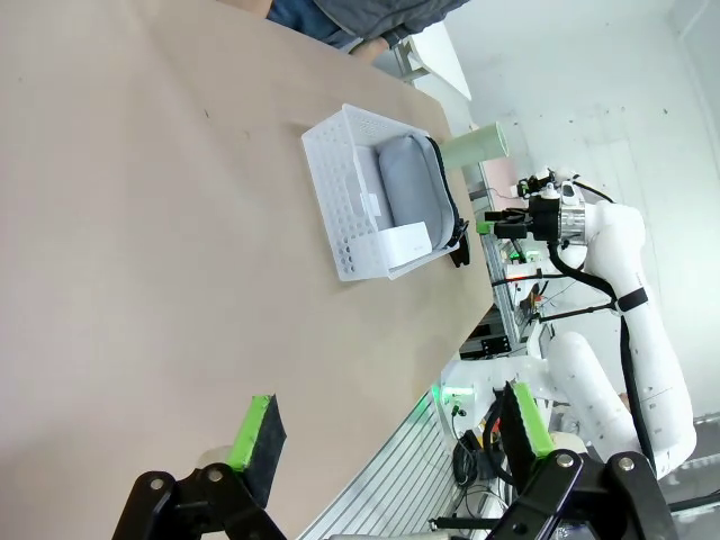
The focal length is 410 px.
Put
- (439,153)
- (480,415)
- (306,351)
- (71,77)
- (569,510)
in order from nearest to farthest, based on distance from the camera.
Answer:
1. (569,510)
2. (71,77)
3. (306,351)
4. (439,153)
5. (480,415)

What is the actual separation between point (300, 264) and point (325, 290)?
4.9 cm

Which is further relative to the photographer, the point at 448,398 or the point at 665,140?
the point at 665,140

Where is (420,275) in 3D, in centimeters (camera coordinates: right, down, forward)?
(10.5, -0.2, 70.7)

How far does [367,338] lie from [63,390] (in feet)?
1.248

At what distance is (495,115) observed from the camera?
108.65 inches

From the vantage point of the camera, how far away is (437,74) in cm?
115.5

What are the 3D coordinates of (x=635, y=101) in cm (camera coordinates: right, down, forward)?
(191.3, -121.1, 219.5)

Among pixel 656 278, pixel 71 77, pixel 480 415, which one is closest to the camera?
pixel 71 77

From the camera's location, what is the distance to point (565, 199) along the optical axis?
72.9 centimetres

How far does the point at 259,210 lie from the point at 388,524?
680 mm

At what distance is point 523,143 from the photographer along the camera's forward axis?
8.872ft

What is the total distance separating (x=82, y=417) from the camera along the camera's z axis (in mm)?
220

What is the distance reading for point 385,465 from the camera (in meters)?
0.759

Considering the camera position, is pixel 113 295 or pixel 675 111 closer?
pixel 113 295

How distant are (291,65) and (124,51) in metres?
0.258

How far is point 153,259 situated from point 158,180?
68mm

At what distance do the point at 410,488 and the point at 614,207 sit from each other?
731 mm

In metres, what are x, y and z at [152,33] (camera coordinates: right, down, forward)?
(-0.200, -0.235, 0.309)

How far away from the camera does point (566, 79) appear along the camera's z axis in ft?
7.877

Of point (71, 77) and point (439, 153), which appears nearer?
point (71, 77)

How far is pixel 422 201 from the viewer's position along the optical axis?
24.77 inches

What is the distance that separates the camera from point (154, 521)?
0.073 metres
